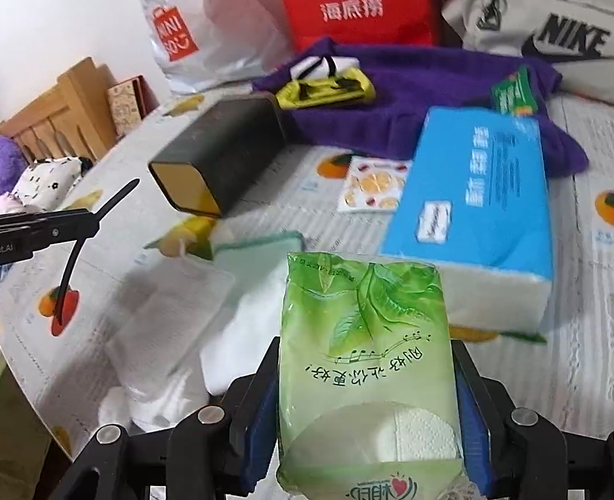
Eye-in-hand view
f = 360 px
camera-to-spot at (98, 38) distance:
79.5 centimeters.
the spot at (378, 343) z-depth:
9.6 centimeters.
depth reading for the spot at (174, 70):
56.2 centimeters.
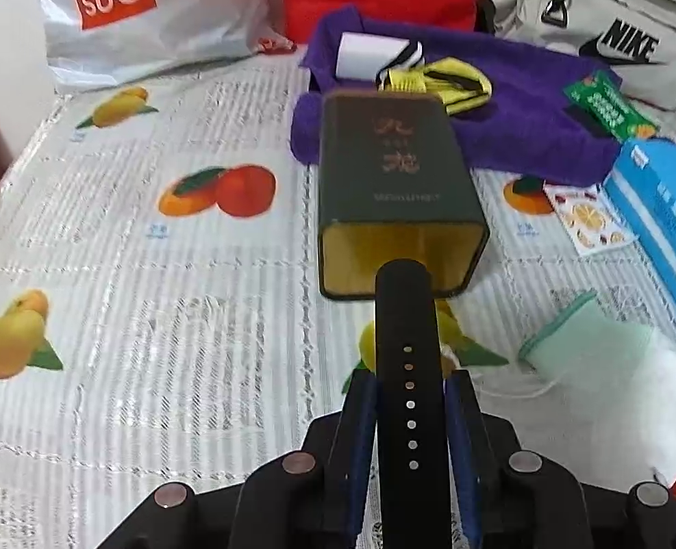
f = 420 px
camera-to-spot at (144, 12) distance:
30.2 centimeters.
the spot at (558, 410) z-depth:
18.7 centimeters.
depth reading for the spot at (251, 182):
28.5 centimeters.
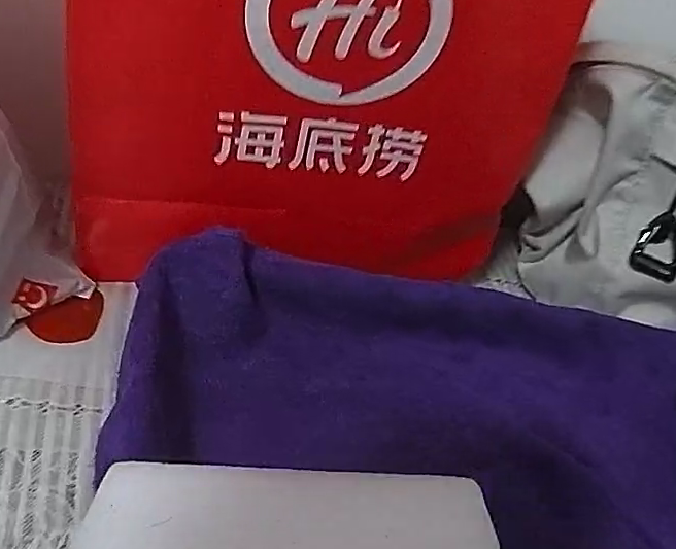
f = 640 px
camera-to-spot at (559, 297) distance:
37.3 centimeters.
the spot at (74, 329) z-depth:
28.7 centimeters.
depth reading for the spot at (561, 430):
31.0 centimeters.
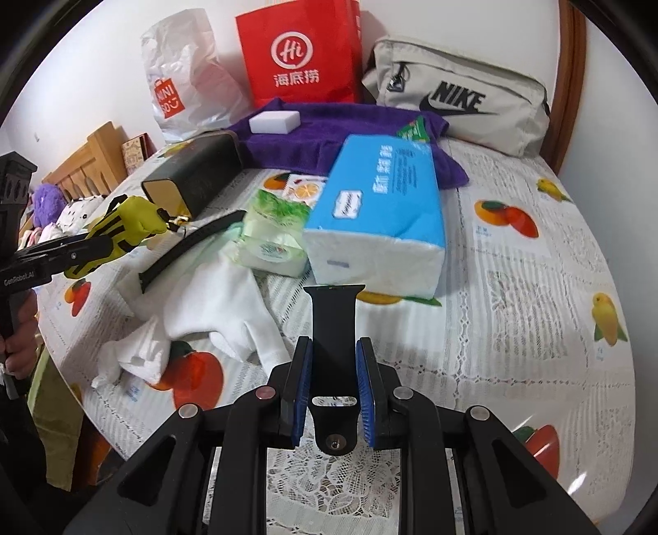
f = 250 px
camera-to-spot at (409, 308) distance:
17.2 centimeters.
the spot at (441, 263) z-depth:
14.3 centimeters.
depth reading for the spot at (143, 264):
22.2 centimeters.
